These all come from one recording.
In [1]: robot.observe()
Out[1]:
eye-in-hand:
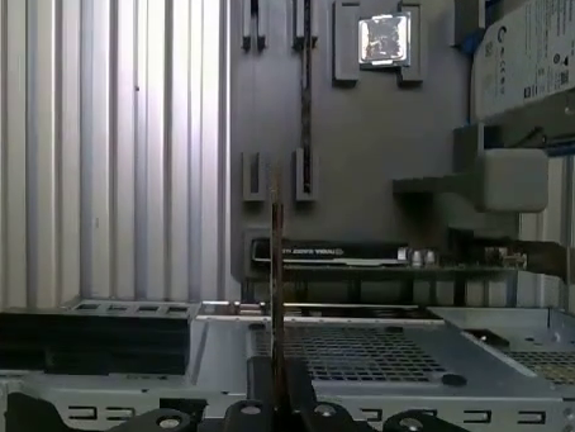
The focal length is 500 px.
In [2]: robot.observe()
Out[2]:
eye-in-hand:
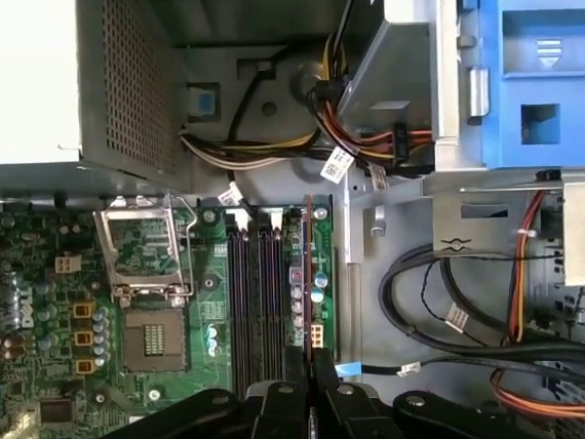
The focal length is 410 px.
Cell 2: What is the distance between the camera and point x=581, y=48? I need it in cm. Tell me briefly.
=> 11.8 cm, roughly.
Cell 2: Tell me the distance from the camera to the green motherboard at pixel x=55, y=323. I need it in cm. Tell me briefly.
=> About 25.7 cm from the camera.
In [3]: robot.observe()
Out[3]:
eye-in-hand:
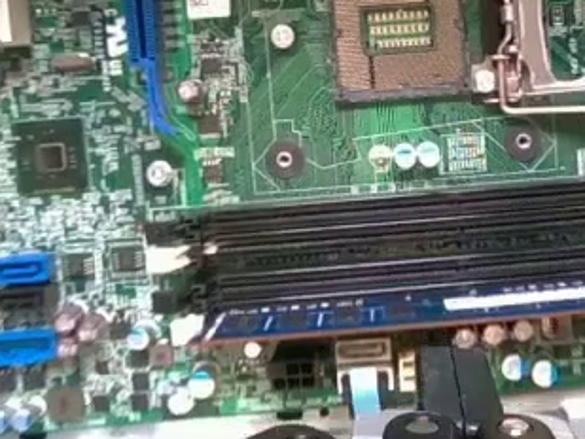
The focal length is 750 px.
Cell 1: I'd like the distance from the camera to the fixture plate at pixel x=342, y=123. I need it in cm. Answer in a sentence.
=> The fixture plate at pixel x=342, y=123 sits about 36.1 cm away.
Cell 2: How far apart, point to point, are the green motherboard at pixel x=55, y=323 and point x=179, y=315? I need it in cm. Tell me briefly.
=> Best guess: 8.3 cm.
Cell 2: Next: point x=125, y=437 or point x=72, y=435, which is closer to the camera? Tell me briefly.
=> Point x=125, y=437.
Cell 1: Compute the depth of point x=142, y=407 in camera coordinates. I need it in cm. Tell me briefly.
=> Depth: 19.0 cm.
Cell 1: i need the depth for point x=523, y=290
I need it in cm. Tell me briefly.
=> Looks like 38.7 cm.
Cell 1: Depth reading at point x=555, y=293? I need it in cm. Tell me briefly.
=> Close to 39.0 cm.
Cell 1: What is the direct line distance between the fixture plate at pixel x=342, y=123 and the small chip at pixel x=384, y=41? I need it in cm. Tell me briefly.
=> About 6.3 cm.
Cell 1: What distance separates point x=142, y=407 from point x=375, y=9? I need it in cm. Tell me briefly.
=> 30.2 cm
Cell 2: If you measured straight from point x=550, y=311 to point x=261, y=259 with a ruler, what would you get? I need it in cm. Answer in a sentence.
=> It comes to 19.8 cm.
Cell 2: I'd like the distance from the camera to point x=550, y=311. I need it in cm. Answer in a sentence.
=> That's 27.4 cm.
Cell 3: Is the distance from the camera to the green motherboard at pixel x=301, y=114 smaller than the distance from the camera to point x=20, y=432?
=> Yes
